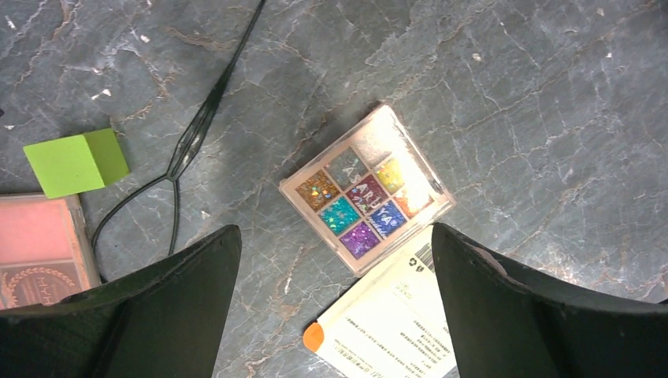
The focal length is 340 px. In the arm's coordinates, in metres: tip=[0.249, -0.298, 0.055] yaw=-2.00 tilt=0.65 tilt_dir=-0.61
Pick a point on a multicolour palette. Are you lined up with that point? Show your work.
Multicolour palette: at (367, 192)
Going straight down, the gripper lands at: (326, 206)
Offset right in the picture ≈ 0.023 m
Offset up in the picture ≈ 0.006 m
Picture right, in the arm's axes = (cos(yaw), sin(yaw)) = (cos(-2.00), sin(-2.00)) = (-0.416, -0.909)
Picture up, in the arm's axes = (-sin(yaw), cos(yaw)) = (0.909, -0.416)
Move = offset right × picture right + offset up × picture up = 0.023 × (-0.416, -0.909) + 0.006 × (0.909, -0.416) = (-0.004, -0.023) m
New position = tip + move = (0.249, -0.298) + (-0.004, -0.023) = (0.245, -0.321) m
Length of the move = √((-0.004)² + (-0.023)²) = 0.023 m
Lined up (within 0.02 m)? 0.023 ≥ 0.02, so no
